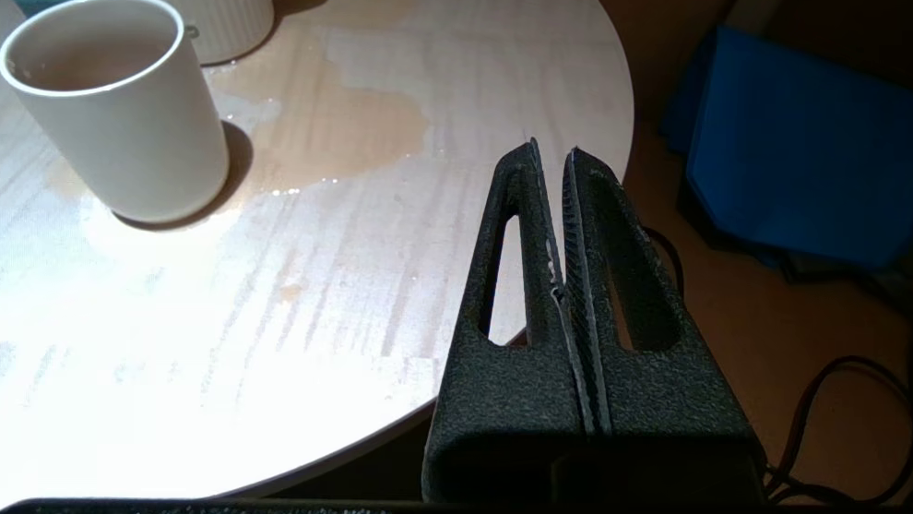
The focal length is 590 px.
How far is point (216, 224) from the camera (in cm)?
32.4
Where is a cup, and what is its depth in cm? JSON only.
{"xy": [98, 64], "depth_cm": 29.4}
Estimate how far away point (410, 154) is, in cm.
36.6
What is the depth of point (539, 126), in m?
0.385
